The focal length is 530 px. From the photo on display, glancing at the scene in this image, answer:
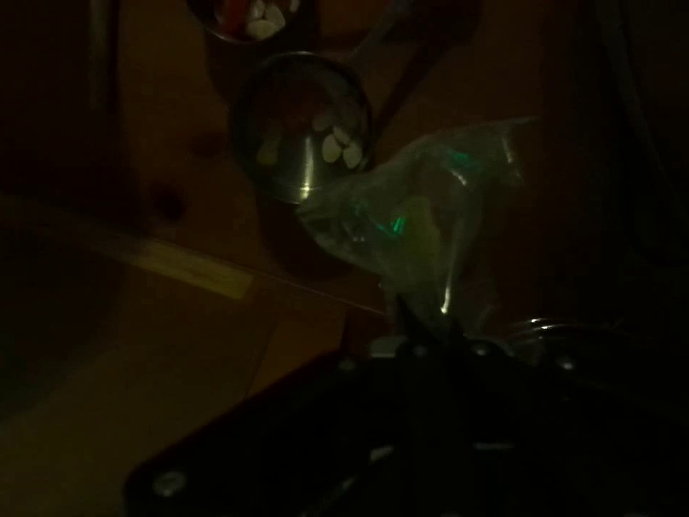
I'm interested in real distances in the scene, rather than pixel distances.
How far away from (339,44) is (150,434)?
9.57 inches

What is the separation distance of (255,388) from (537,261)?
8.11 inches

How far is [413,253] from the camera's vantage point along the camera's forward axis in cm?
15.2

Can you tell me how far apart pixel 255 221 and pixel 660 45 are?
257mm

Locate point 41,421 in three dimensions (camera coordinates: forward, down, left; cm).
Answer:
(23.3, 7.4, 13.6)

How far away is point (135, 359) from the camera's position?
11.11 inches

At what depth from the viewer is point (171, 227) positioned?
0.389m

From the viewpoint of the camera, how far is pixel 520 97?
0.322 metres

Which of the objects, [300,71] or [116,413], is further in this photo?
[300,71]

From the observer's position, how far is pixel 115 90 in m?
0.349

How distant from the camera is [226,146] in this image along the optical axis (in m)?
0.360

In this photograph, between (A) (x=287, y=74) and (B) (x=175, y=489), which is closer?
(B) (x=175, y=489)

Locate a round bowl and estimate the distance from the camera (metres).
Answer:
[305,176], 0.347 metres

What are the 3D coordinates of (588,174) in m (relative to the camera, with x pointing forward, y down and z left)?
(0.334, -0.052, -0.152)

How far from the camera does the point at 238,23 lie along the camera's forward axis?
0.311 m

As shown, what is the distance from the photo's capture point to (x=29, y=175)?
1.242 feet

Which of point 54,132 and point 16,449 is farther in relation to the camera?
point 54,132
